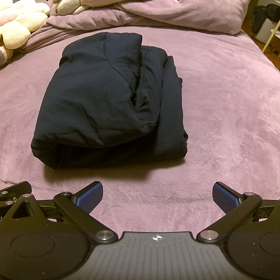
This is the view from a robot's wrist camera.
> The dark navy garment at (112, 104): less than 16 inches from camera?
yep
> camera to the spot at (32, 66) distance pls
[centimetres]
59.8 centimetres
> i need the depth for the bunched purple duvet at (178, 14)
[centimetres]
59.5 centimetres
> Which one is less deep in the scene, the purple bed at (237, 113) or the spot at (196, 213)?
the spot at (196, 213)
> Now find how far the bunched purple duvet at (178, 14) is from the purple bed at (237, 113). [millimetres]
531 millimetres
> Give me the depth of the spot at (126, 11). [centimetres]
66.4 centimetres
